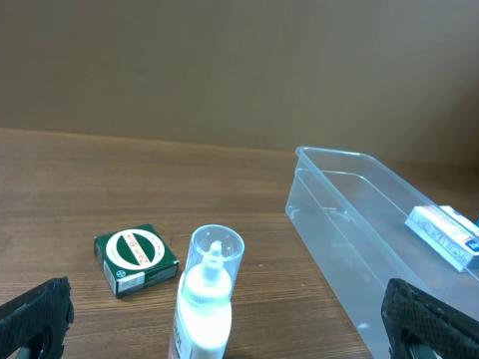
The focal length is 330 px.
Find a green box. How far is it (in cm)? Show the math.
Location: (139, 262)
Edge pixels: (103, 268), (166, 246)
Span in pixels = sqrt((166 - 103)^2 + (268 - 246)^2) = 67 px
True span ≈ 6.4 cm
Depth = focal length * true span / span in pixels = 330 * 6.4 / 67 = 31.5 cm
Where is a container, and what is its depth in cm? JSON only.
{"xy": [338, 194], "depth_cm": 35.3}
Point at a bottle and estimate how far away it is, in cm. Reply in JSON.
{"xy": [216, 248], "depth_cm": 17.8}
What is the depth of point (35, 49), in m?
0.49
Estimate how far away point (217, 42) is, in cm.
54.6
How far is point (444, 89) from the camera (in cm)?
71.6
